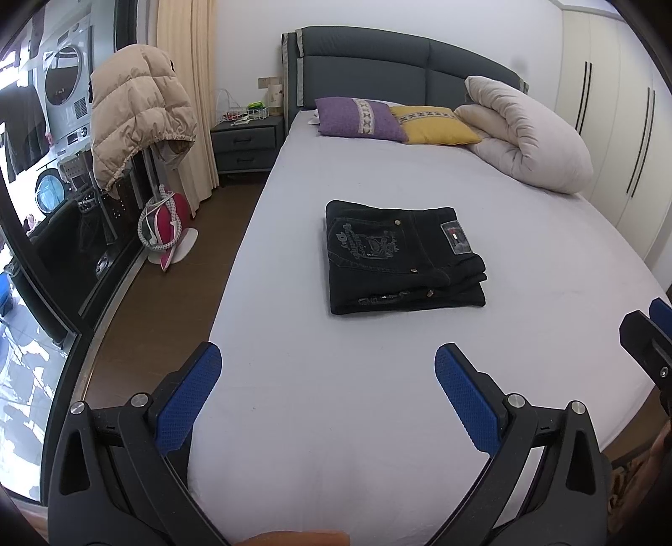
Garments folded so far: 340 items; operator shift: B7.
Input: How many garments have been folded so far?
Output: 340 items
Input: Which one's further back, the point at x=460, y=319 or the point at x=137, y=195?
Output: point at x=137, y=195
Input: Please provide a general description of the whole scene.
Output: The photo shows a bedroom with a large bed covered in a white sheet, with a folded black garment lying in the middle of it. Purple and yellow pillows and a bundled pale quilt rest near the dark headboard, with a dark nightstand to the left and white wardrobes to the right. Black gripper jaws with blue pads appear in the foreground, and front-loading laundry machines are visible beyond the glass on the left.
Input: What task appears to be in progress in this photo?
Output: A black garment appears to be being folded on the bed.
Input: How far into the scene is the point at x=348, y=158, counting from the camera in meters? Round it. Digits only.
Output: 0.71
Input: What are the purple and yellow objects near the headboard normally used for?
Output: Resting or supporting the head
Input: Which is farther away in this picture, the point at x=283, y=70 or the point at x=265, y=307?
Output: point at x=283, y=70
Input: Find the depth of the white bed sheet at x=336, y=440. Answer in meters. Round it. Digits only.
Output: 0.19
